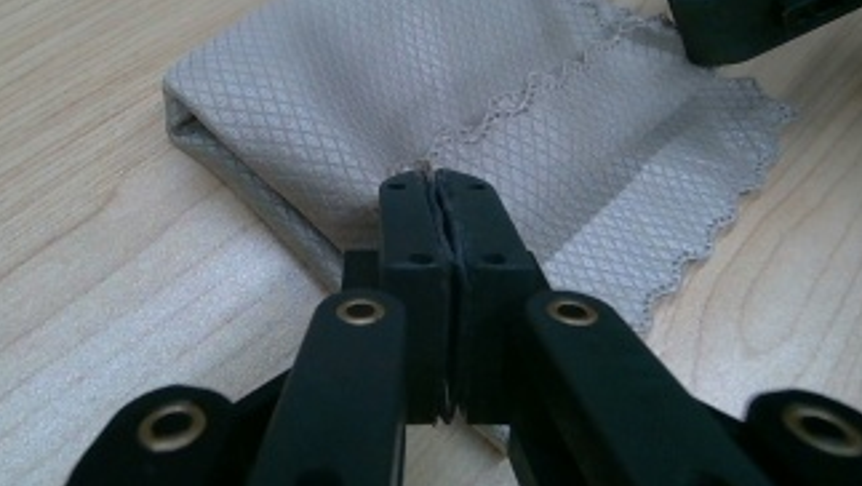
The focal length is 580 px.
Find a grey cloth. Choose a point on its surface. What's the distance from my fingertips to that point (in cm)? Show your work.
Where the fingertips would meet: at (423, 226), depth ≈ 11.4 cm
Grey cloth: at (449, 60), depth ≈ 13.5 cm
Ahead = object depth − fingertip depth = 13.5 − 11.4 = 2.1 cm
Right of the fingertips ≈ 0.8 cm
Down from the fingertips ≈ -3.7 cm
Distance = √(ahead² + right² + down²) = √(2.1² + 0.8² + (-3.7)²) = 4.3 cm
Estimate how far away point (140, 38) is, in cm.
16.3
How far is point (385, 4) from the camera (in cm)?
13.6
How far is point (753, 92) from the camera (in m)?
0.16
